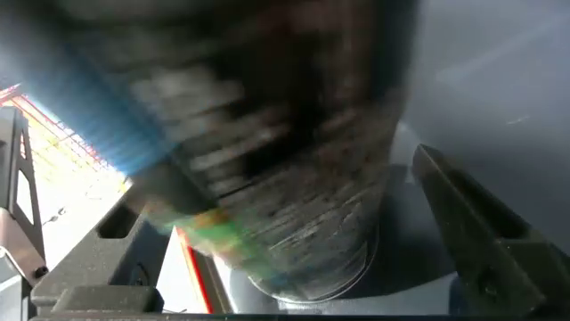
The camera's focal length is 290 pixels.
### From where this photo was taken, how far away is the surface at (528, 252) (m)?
0.070 m

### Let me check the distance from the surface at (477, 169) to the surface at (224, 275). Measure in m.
0.131 m

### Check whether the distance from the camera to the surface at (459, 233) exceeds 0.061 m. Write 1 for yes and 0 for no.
1

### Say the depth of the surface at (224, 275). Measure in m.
0.134 m

